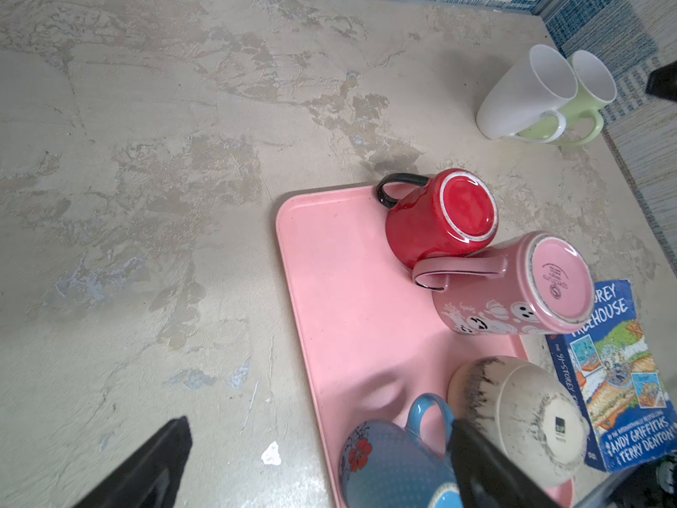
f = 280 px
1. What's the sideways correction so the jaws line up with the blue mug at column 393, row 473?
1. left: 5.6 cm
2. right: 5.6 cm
2. right: 5.6 cm
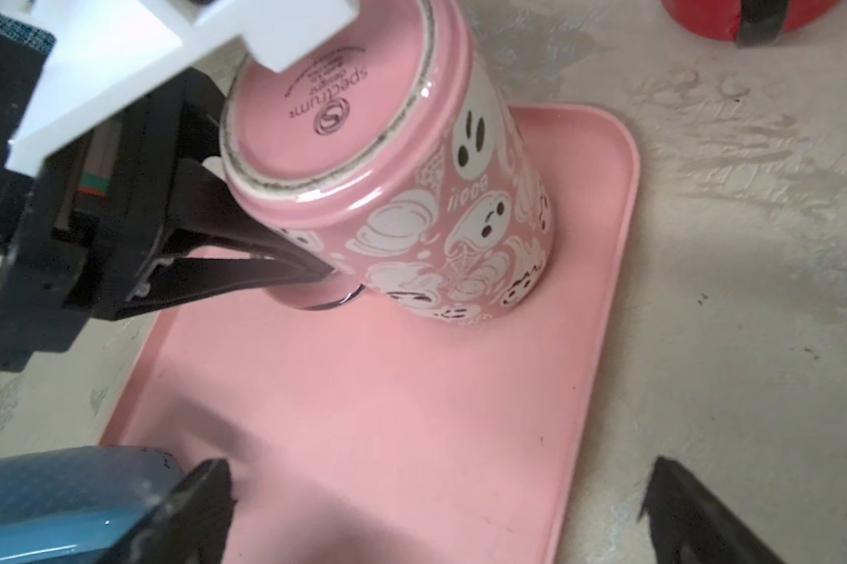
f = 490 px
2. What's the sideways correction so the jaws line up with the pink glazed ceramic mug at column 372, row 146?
left: 1.5 cm
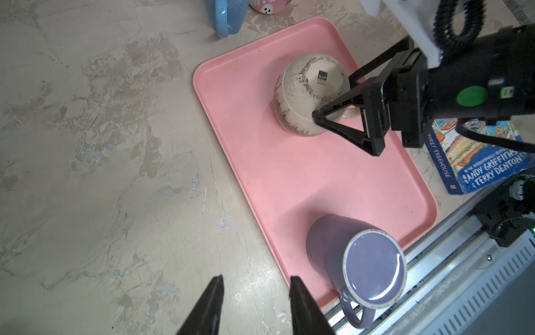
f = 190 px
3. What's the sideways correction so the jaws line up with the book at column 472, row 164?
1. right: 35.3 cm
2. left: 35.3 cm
1. right: 35.3 cm
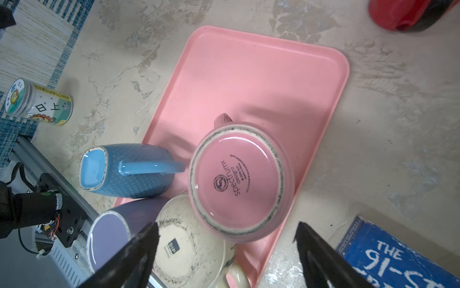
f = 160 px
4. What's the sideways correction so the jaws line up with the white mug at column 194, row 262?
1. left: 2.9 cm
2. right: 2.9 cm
1. left: 2.9 cm
